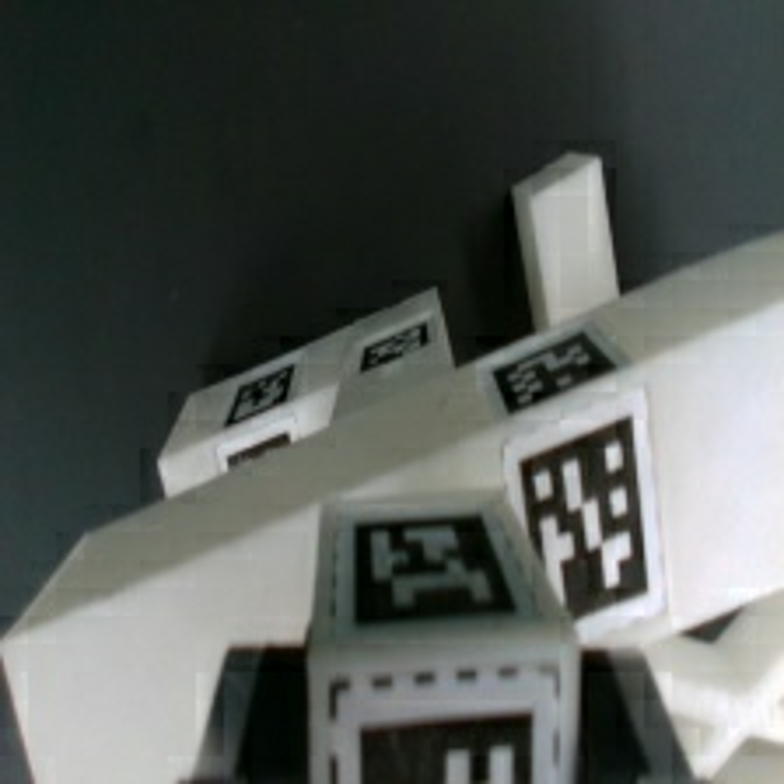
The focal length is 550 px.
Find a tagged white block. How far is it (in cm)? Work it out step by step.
Position in the image: (565, 236)
Edge pixels: (524, 246), (607, 233)
Apparent span = sqrt((607 - 524)^2 + (246 - 233)^2) = 84 px
Physical span ≈ 2.4 cm
Depth = focal length * physical span / apparent span = 550 * 2.4 / 84 = 15.7 cm
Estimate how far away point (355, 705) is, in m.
0.062
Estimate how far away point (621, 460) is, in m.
0.100
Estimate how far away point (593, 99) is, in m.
0.186
